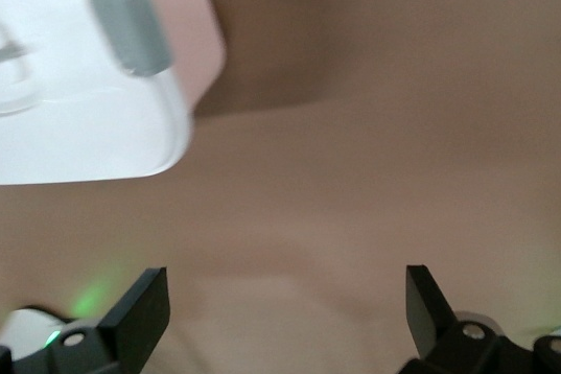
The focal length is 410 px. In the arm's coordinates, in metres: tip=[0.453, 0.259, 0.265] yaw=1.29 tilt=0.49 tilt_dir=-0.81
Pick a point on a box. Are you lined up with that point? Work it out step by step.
Box: at (49, 63)
Where the gripper would land: (370, 50)
Error right in the picture ≈ -0.211 m
Error up in the picture ≈ 0.031 m (measured parallel to the ground, though from here the point appears below the landing spot)
Picture right, in the arm's axes = (cos(yaw), sin(yaw)) = (cos(1.29), sin(1.29)) = (0.277, 0.961)
Picture up, in the arm's axes = (-sin(yaw), cos(yaw)) = (-0.961, 0.277)
Move = error right × picture right + error up × picture up = -0.211 × (0.277, 0.961) + 0.031 × (-0.961, 0.277) = (-0.088, -0.194) m
New position = tip + move = (0.453, 0.259) + (-0.088, -0.194) = (0.365, 0.065) m
Length of the move = √((-0.088)² + (-0.194)²) = 0.213 m
Lined up (within 0.02 m)? 0.213 ≥ 0.02, so no
